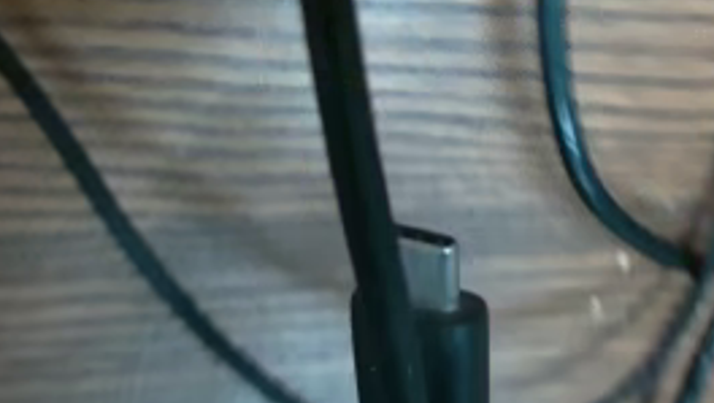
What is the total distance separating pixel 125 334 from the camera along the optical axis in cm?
15.8

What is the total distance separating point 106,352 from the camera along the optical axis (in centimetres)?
15.8

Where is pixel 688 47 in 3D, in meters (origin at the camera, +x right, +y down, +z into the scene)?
(0.063, -0.029, 0.162)

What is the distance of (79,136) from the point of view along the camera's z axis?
147 millimetres

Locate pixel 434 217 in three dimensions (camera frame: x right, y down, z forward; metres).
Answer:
(0.015, 0.003, 0.162)

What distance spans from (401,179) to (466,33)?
2.8 centimetres

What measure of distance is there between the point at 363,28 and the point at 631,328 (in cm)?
8.3

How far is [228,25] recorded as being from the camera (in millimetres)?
146

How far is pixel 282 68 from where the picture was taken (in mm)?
150

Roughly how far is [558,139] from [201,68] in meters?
0.06

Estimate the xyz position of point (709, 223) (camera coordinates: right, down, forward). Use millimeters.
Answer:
(72, 4, 174)

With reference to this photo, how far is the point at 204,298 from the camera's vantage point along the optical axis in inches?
6.25

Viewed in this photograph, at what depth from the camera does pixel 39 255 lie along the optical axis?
0.496 ft

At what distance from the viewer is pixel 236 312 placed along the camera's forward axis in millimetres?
161

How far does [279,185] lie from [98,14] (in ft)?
0.13

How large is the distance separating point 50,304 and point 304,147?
51mm

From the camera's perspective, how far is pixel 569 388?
7.05 inches
